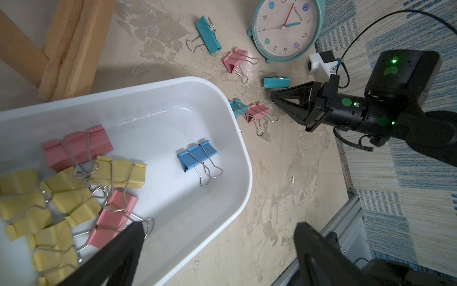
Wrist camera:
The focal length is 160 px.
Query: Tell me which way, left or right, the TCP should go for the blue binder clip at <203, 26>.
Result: left
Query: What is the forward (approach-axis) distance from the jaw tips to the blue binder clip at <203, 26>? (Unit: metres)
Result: approximately 0.247 metres
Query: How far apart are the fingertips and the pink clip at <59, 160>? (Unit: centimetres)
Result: approximately 16.4 centimetres
